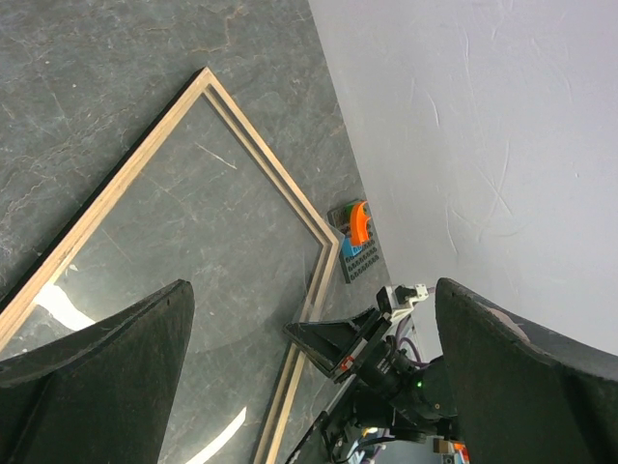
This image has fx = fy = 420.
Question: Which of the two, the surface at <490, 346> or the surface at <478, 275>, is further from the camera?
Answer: the surface at <478, 275>

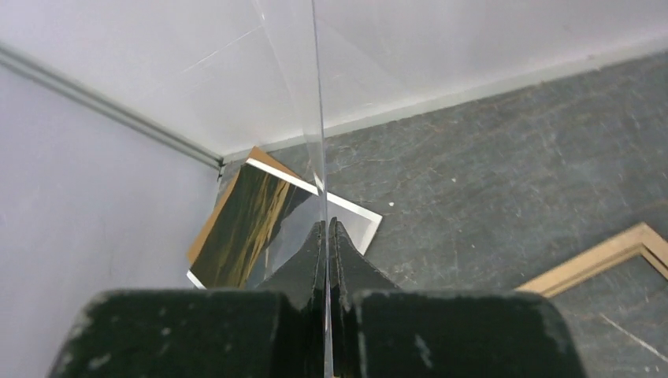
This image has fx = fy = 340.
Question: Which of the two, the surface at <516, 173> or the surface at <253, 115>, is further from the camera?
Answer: the surface at <253, 115>

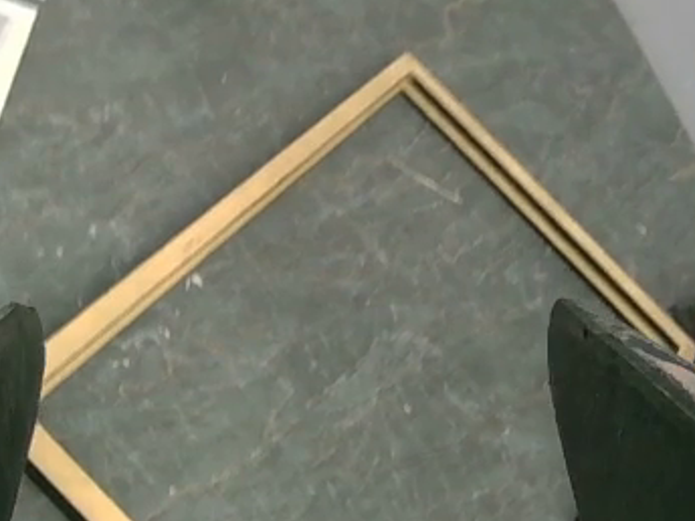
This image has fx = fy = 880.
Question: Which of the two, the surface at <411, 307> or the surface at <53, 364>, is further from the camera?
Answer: the surface at <411, 307>

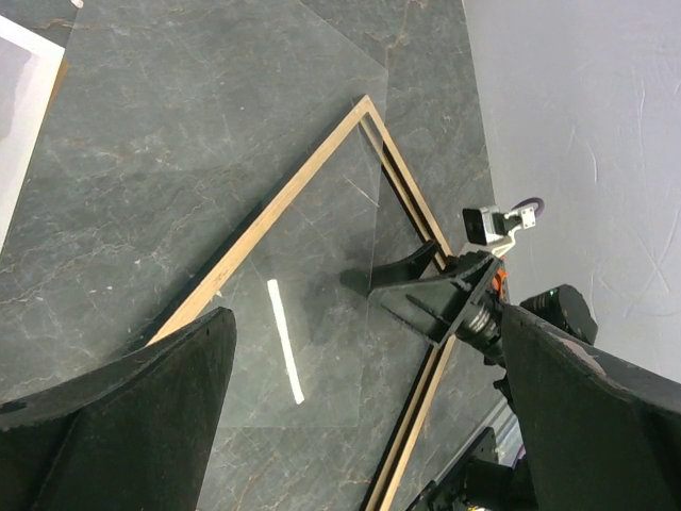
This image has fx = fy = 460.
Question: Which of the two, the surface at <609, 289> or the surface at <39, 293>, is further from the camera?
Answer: the surface at <609, 289>

